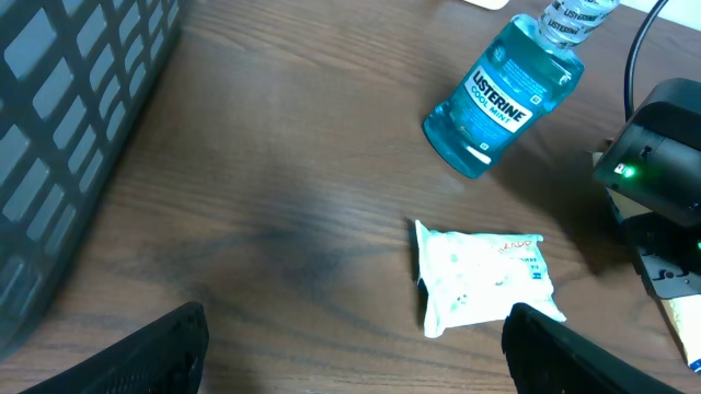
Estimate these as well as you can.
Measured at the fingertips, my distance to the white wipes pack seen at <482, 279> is 0.20 m.
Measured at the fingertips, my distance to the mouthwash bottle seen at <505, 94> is 0.23 m.
